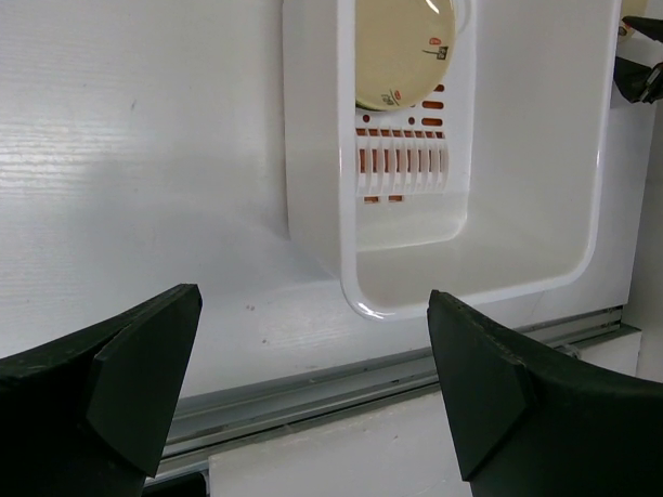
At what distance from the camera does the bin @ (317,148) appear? The camera is 12.1 inches from the bin @ (317,148).
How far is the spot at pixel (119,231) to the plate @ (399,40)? ~12.0 inches
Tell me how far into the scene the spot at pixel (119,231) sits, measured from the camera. 14.2 inches or so.
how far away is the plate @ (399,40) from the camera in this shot Looks like 15.5 inches.
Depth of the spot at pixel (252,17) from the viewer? Its depth is about 15.1 inches.
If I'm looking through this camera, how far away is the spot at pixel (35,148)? 12.7 inches.
